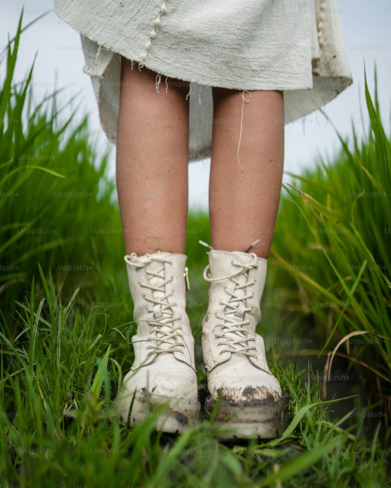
(1) Please estimate the real-world length of the boot toe cap at pixel (243,383), taking its longest visible dimension. (Unit: millimeters) Leave out the unit.
Solution: 102
(2) Next: overall length of the loose thread at pixel (241,128). (Unit: millimeters) Leave out the unit.
Solution: 137
